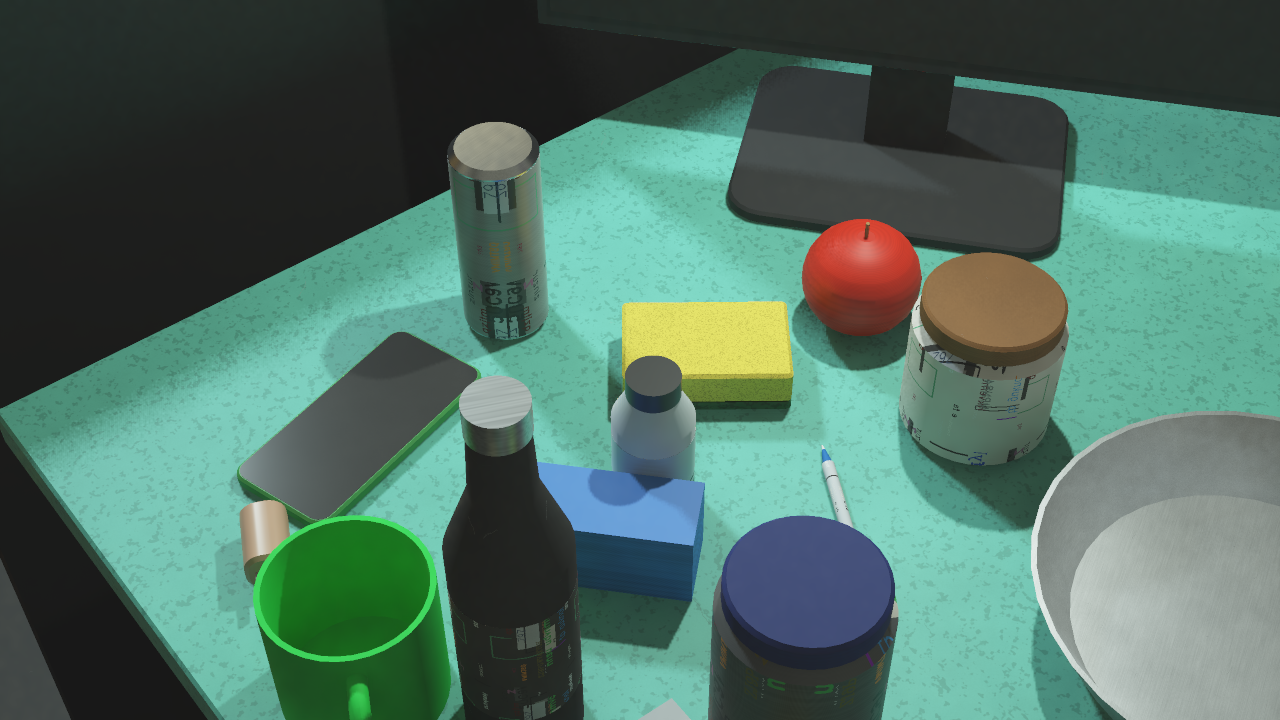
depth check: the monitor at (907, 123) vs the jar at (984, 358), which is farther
monitor
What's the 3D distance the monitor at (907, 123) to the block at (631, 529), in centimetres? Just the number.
41.2
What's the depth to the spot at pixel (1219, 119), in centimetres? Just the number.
120.6
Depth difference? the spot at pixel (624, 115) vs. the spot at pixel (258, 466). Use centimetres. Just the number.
24.3
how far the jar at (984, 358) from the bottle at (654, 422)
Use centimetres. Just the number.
18.3
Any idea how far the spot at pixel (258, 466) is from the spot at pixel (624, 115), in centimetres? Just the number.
39.6
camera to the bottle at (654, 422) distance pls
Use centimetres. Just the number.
89.3
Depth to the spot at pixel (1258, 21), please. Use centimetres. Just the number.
103.3
